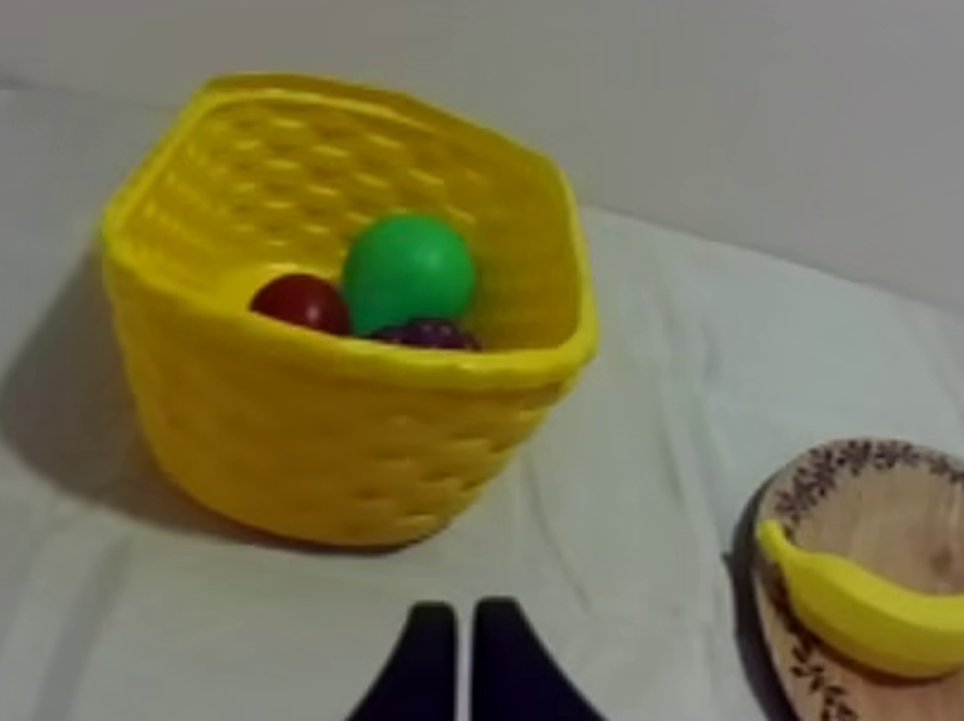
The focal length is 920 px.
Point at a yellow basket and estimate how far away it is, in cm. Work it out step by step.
Position in the image: (333, 437)
Endpoints: (102, 217), (554, 404)
Size in the image = √((554 - 102)² + (404 - 217)²) = 489 px
Physical size ≈ 17.6 cm
Depth = focal length · physical size / size in the image = 920 · 17.6 / 489 = 33.1 cm
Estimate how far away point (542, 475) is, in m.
0.425
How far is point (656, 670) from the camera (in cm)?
34.4
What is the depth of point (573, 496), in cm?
41.8
